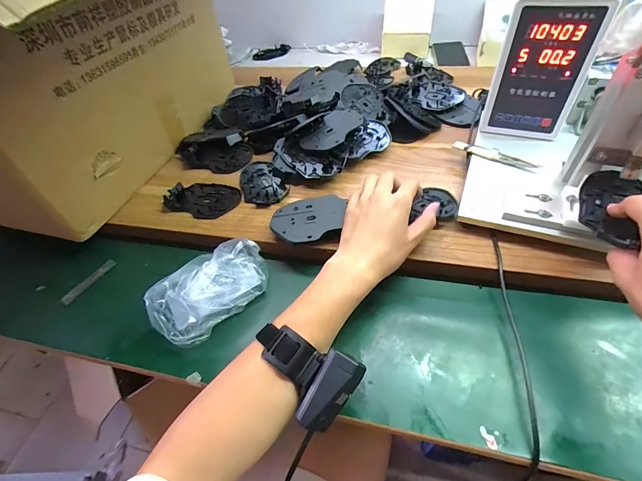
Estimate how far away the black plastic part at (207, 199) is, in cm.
50.7
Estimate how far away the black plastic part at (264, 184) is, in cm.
52.0
